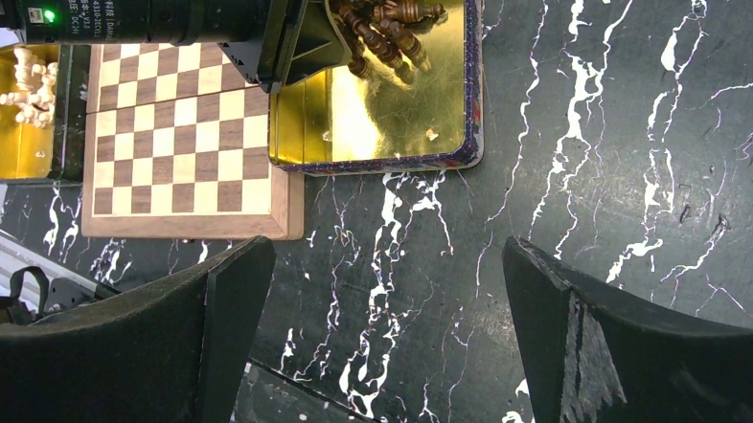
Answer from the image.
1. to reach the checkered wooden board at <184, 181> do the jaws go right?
no
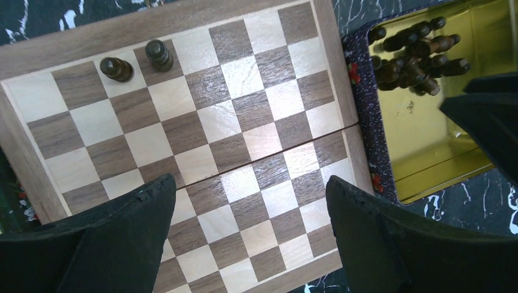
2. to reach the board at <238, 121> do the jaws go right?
no
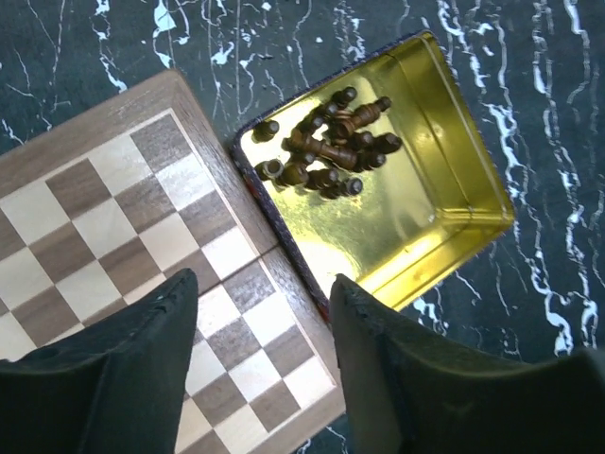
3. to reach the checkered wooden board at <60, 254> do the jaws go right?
no
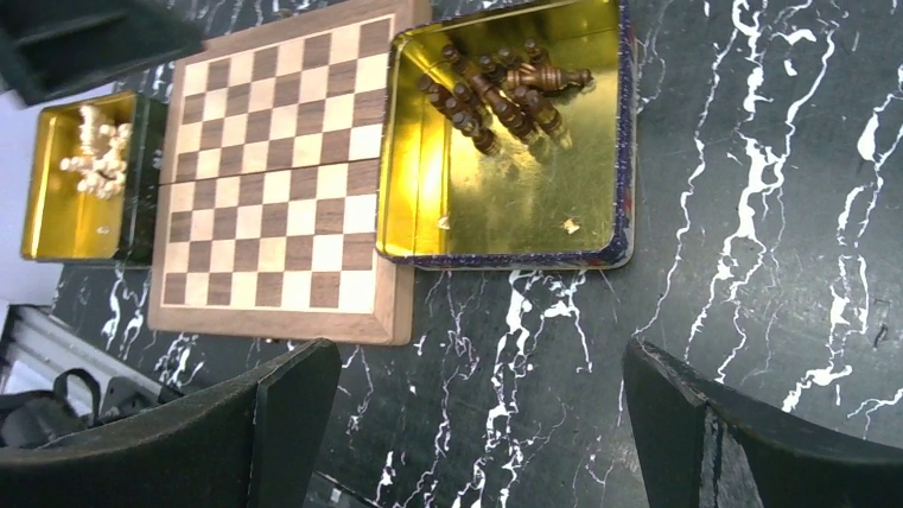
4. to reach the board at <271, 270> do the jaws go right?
no
